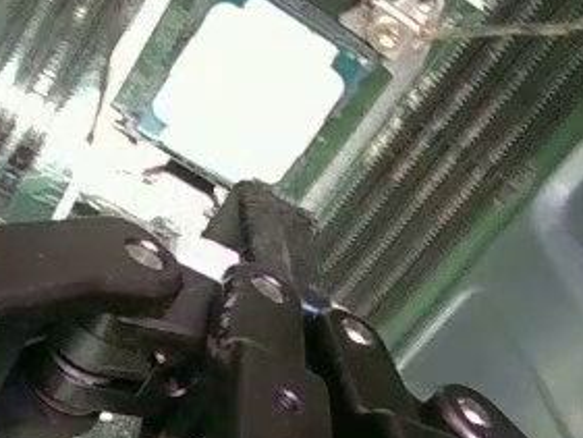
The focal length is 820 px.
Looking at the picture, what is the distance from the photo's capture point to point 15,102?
0.795ft

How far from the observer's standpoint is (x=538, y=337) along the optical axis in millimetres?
227

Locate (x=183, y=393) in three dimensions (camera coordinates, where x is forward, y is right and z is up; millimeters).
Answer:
(112, -15, -24)

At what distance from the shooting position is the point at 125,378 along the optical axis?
10.8 centimetres

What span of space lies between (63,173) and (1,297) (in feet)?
0.570

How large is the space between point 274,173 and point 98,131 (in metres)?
0.055

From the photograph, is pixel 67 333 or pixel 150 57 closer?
pixel 67 333

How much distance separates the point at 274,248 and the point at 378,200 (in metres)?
0.120

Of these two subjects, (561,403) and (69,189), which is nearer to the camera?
(561,403)

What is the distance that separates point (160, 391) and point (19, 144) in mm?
158

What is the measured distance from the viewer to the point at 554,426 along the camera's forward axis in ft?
0.662

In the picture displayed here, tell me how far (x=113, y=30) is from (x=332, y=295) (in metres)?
0.110

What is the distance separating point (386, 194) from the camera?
261 mm

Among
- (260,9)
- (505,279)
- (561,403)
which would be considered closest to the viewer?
(561,403)

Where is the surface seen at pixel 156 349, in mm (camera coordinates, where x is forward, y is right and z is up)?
(108, -18, -17)

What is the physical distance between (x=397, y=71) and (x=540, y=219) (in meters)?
0.063

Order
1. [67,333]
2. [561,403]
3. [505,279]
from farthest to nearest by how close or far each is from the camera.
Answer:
1. [505,279]
2. [561,403]
3. [67,333]

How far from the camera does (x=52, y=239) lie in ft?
0.333

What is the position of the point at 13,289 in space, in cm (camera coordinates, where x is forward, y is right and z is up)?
(8.9, -3.1, -0.8)

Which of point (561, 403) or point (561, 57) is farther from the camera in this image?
point (561, 57)

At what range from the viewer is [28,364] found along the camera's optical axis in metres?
0.105

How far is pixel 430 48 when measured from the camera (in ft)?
0.801

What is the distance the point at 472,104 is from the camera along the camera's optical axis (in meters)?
0.251
